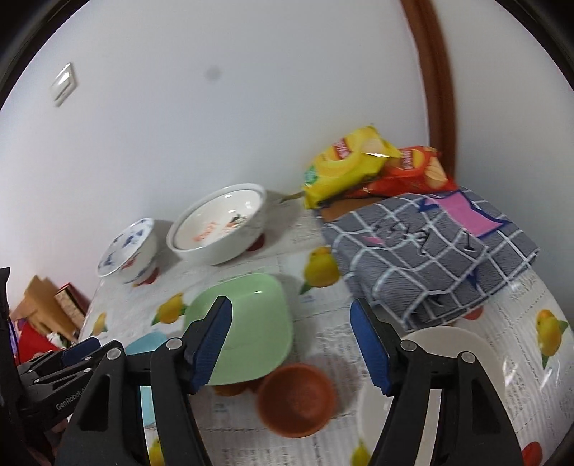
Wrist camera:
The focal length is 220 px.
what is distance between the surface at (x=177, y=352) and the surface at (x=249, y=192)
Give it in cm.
37.9
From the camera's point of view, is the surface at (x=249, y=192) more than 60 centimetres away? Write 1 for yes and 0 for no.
0
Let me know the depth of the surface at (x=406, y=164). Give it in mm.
327
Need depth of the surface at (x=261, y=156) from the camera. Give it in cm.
42.7
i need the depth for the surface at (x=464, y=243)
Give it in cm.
21.7
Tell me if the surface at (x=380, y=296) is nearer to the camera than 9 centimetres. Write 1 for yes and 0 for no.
0
